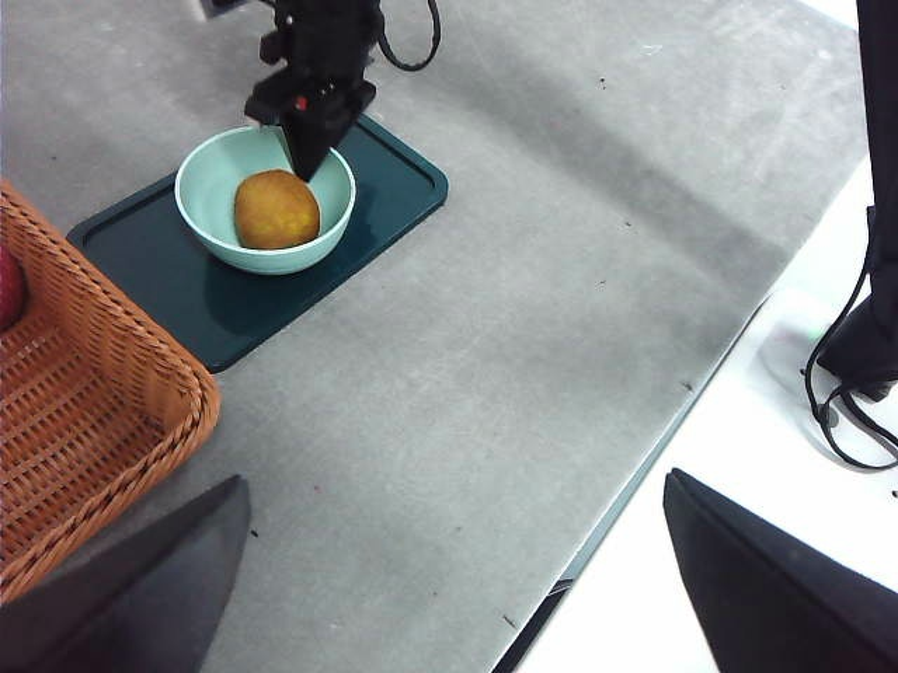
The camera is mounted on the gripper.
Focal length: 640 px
Input: If a caption for this image read 'the fruit at pixel x=275, y=206 is on the left, the red apple is on the right', would the caption contain an error?
[A] no [B] yes
Output: B
Input: If you kept only the pixel columns with index below width / 2, would the red apple still be visible?
[A] yes [B] no
Output: A
